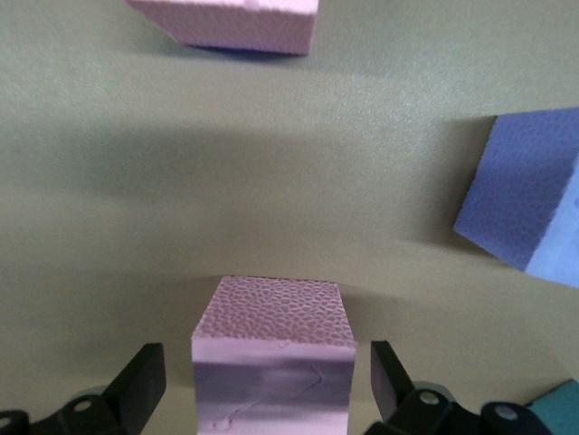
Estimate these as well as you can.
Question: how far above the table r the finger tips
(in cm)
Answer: I'd estimate 2.4 cm.

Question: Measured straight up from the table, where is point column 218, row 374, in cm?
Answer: Its height is 5.8 cm.

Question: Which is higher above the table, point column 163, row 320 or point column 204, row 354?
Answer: Point column 204, row 354 is higher.

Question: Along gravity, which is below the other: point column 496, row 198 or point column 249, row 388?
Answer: It's point column 496, row 198.

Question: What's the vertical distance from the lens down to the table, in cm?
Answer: The camera is at 16.9 cm.

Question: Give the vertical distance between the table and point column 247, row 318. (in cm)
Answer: It's 4.0 cm up.

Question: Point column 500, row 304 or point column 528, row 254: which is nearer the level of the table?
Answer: Point column 500, row 304 is lower.

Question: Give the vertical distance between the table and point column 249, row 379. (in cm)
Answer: Its height is 5.9 cm.

